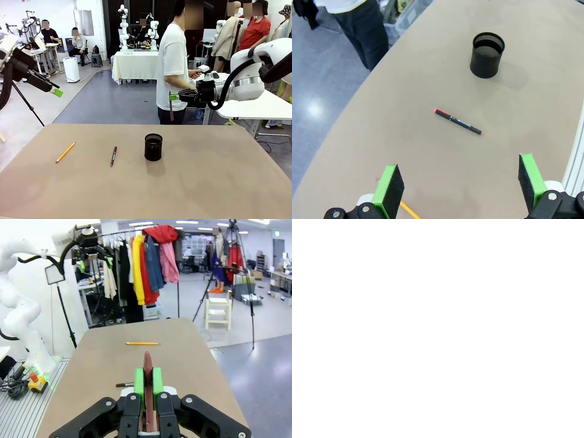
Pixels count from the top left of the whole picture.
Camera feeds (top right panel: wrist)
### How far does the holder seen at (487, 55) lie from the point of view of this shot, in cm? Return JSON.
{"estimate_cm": 55.7}

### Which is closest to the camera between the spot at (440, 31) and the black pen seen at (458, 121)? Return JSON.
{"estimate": "black pen seen at (458, 121)"}

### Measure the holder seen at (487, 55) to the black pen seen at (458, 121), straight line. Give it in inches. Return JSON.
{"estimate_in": 7.7}

